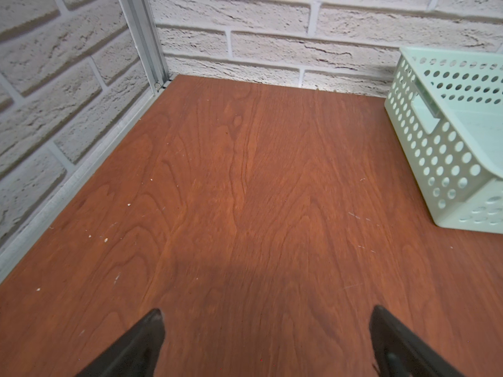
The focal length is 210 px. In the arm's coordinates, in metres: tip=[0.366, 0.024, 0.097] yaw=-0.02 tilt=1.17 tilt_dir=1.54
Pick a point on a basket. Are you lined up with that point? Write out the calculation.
Basket: pixel (444, 156)
Going straight down, the gripper lands at: (266, 341)
Offset right in the image ≈ 0.180 m
Offset up in the image ≈ 0.142 m
Image right, in the arm's axes = (cos(yaw), sin(yaw)) = (cos(-0.02), sin(-0.02)) = (1.000, -0.020)
Image up, in the arm's axes = (-sin(yaw), cos(yaw)) = (0.020, 1.000)
Move = offset right × image right + offset up × image up = 0.180 × (1.000, -0.020) + 0.142 × (0.020, 1.000) = (0.183, 0.138) m
New position = tip + move = (0.366, 0.024) + (0.183, 0.138) = (0.549, 0.162) m
Distance to move = √(0.183² + 0.138²) = 0.229 m
Lined up (within 0.02 m)? 0.229 ≥ 0.02, so no
